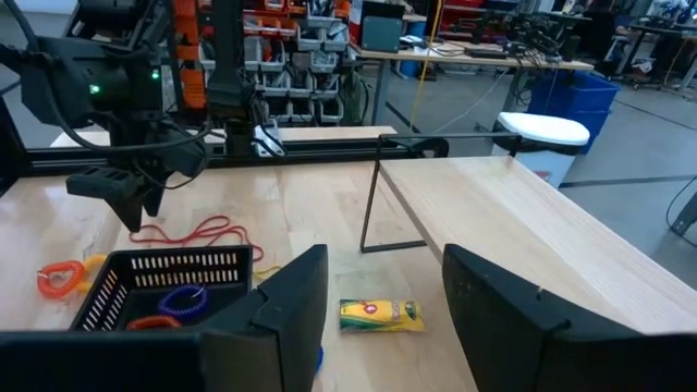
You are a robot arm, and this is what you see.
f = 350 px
> Suppose I flip the picture like a mirror. Where does the purple coil land relative to the yellow packet @ x=366, y=315: right or left?
right
> Which sideways nudge to the yellow packet @ x=366, y=315 is the risky one with the purple coil nearby, right or left from the camera's view?
left
